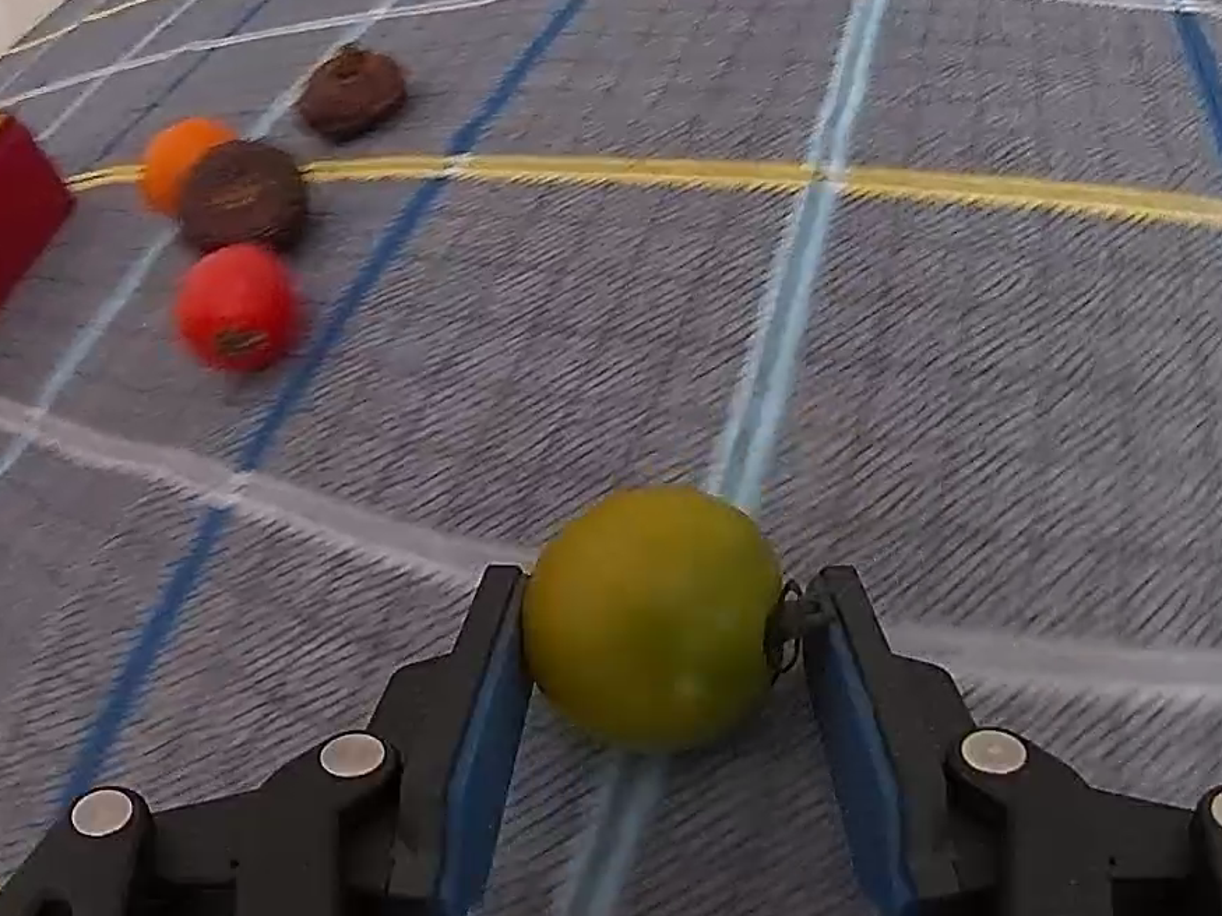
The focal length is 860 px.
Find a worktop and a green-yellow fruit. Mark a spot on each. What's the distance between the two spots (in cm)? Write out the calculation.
Worktop: pixel (1088, 331), depth: about 15.5 cm
Green-yellow fruit: pixel (645, 617), depth: about 10.0 cm
Gap across the image: about 9.3 cm
Depth gap = 15.5 - 10.0 = 5.5 cm
Straight-line distance = sqrt(gap across the image^2 + depth gap^2) = sqrt(9.3^2 + 5.5^2) = 10.8 cm
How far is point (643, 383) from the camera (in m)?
0.169
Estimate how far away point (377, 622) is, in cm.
14.5
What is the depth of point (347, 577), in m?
0.152
